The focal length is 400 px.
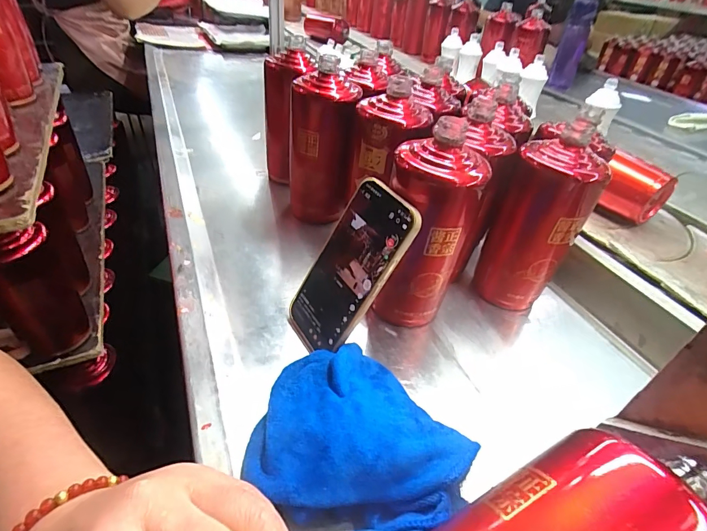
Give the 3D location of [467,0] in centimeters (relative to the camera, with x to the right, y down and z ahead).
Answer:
(40.8, -94.3, 140.8)

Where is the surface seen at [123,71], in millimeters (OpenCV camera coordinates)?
(-720, -608, 1239)

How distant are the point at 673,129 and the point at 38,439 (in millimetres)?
1217

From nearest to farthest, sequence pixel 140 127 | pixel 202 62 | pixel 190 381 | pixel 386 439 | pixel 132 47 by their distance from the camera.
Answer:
pixel 386 439, pixel 190 381, pixel 202 62, pixel 132 47, pixel 140 127

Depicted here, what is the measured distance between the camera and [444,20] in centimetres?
136.5

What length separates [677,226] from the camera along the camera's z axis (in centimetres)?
54.4

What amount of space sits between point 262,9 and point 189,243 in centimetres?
121.2

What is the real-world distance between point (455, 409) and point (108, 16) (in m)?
1.38

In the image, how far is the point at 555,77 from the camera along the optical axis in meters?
1.13

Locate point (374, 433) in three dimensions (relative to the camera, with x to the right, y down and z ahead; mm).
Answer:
(14, 114, 269)

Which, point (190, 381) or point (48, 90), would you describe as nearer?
point (190, 381)

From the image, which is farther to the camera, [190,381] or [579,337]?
[579,337]

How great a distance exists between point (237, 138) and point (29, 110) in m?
0.84

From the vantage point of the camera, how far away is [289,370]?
330 millimetres

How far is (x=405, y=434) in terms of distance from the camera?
27.5 cm

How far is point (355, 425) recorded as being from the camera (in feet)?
0.89

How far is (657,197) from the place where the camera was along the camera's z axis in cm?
52.6

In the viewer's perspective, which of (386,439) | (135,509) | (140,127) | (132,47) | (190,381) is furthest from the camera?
(140,127)

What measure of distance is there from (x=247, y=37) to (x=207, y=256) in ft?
3.60

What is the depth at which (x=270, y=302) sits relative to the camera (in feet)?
1.37

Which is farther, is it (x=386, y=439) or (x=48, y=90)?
(x=48, y=90)

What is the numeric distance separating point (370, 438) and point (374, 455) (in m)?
0.01

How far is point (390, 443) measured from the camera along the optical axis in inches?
10.50
